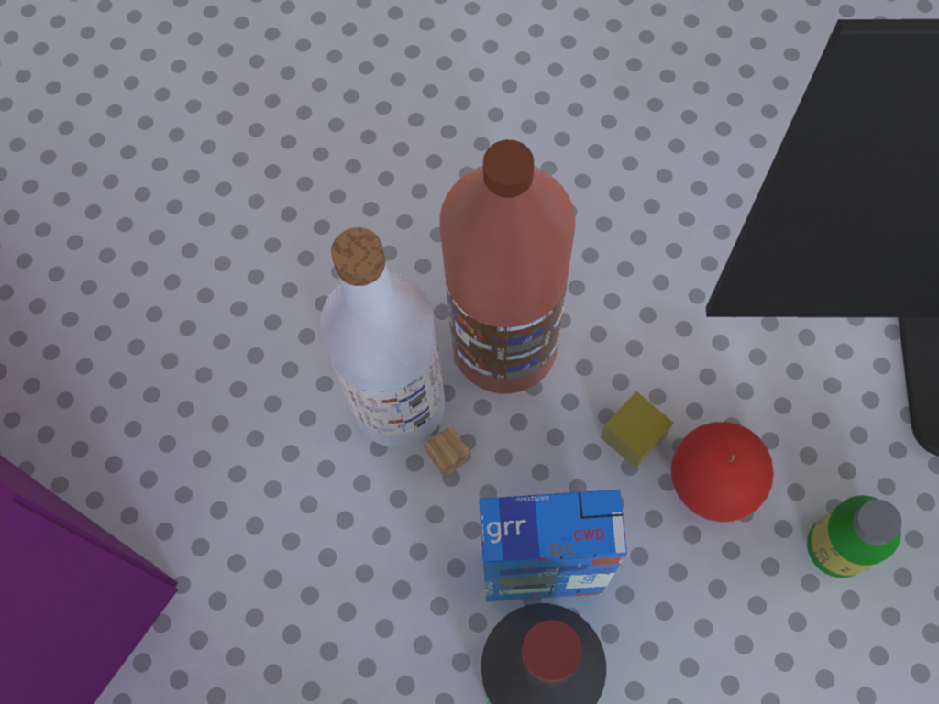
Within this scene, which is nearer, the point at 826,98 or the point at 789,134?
the point at 826,98

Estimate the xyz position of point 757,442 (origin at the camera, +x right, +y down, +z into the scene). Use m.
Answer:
(0.217, 0.068, 0.869)

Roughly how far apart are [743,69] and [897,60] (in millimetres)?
521

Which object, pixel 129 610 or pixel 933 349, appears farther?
pixel 933 349

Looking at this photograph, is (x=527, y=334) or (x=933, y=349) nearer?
(x=527, y=334)

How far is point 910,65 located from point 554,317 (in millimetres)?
340

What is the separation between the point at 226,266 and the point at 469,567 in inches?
13.13

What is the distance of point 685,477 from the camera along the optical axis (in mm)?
867

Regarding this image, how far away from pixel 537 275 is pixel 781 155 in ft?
0.566

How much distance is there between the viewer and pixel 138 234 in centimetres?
100.6

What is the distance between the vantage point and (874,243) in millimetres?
734

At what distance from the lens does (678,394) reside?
0.946 m

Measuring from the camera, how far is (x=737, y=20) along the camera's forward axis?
1.065 meters

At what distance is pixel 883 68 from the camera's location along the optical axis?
1.801 ft

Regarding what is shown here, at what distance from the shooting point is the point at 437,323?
97.2 centimetres

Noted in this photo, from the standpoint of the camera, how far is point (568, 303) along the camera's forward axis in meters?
0.975

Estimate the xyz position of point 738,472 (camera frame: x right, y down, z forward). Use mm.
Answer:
(199, 89, 852)
